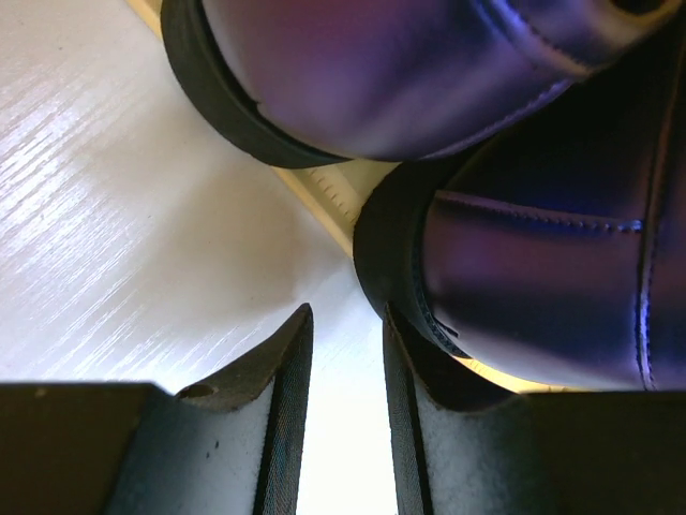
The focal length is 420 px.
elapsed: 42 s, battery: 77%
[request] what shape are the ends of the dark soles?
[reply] Rounded, curved
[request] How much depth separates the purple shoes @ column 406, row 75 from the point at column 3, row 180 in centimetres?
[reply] 4.8 cm.
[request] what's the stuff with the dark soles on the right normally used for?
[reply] They're shoes, normally worn on the feet for walking.
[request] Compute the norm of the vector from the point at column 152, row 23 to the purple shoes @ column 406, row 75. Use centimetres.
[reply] 9.3 cm.
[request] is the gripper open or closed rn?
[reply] The gripper is open, with a gap between its two fingers.
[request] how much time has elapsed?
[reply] 42 s have elapsed.
